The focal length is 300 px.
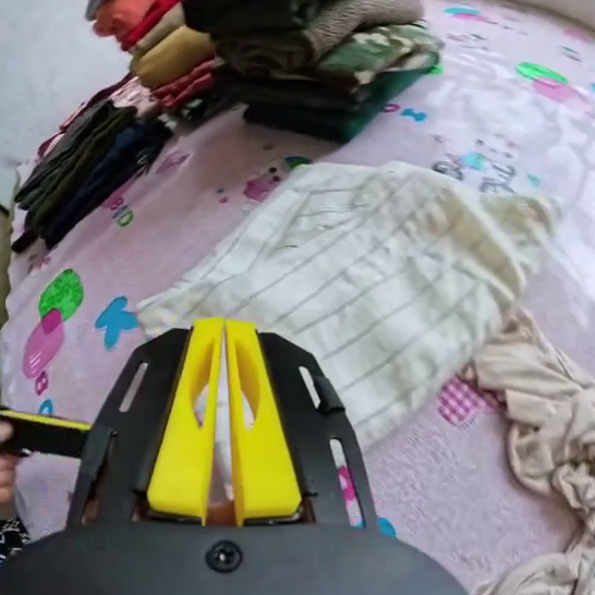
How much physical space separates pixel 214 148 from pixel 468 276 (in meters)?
0.665

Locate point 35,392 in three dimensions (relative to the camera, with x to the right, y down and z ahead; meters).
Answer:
(-0.589, 0.218, 0.505)

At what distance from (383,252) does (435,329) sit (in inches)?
4.30

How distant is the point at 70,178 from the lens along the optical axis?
0.707 meters

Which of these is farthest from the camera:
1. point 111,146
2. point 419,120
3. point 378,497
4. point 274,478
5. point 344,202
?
point 111,146

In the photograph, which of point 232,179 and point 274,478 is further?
point 232,179

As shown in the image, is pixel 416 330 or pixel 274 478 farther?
pixel 416 330

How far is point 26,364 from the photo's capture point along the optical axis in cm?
56.1

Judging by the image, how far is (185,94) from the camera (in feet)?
2.524

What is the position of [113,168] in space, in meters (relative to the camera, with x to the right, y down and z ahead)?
(-0.538, -0.412, 0.781)

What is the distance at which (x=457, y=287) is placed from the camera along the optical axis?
334 millimetres

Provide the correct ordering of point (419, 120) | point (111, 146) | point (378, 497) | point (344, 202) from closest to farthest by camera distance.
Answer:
point (378, 497), point (344, 202), point (419, 120), point (111, 146)

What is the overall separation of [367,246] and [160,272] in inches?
15.60

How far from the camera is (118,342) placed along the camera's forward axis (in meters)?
0.502

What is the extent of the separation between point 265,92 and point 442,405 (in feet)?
2.092

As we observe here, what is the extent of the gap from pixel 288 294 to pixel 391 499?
26.4 cm

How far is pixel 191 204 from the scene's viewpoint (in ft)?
2.092

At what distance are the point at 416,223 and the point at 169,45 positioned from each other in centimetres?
87.4

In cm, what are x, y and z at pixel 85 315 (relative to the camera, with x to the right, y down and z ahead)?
(-46.6, 3.5, 56.9)

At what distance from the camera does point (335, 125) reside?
567 mm

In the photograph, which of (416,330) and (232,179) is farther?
(232,179)

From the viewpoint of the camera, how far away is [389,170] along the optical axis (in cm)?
40.3

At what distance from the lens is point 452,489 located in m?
0.287
